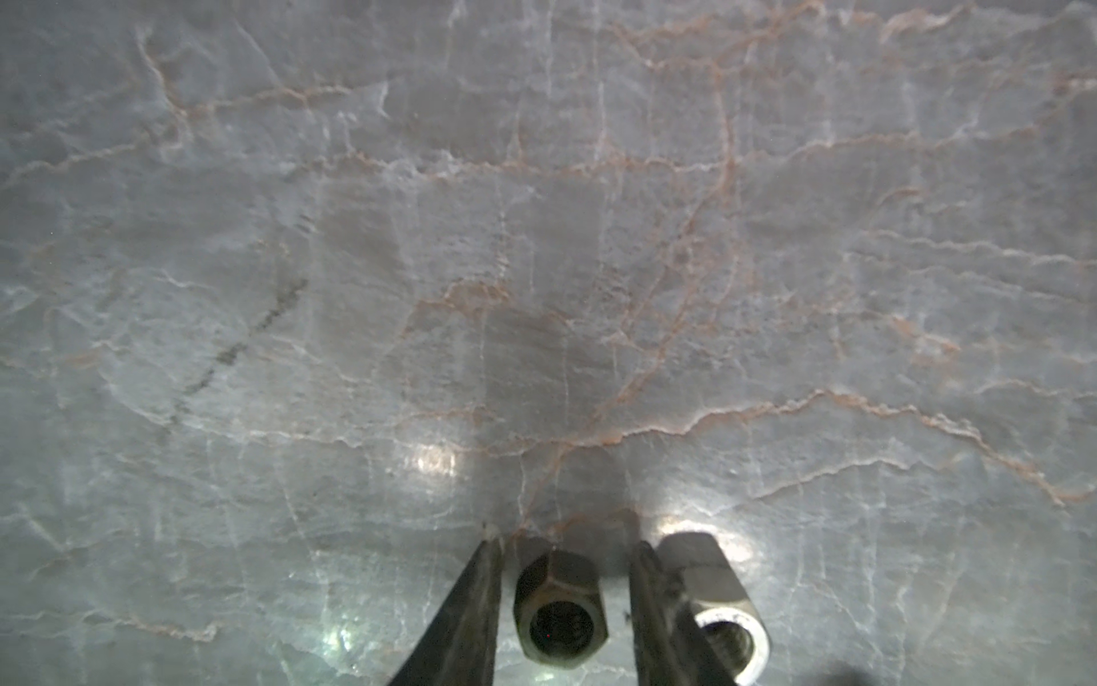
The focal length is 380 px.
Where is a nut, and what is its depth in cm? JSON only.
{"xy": [557, 594], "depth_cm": 8.3}
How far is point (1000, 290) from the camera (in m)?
0.083
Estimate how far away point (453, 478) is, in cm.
9.1
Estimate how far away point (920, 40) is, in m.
0.075
